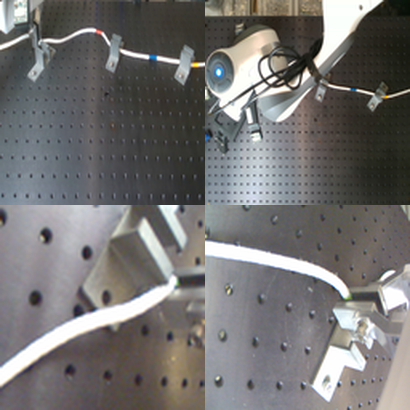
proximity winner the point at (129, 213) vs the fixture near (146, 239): fixture near (146, 239)
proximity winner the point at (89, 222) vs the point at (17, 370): point at (17, 370)
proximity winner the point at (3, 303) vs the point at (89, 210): point at (3, 303)
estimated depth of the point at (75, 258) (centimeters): 13.0
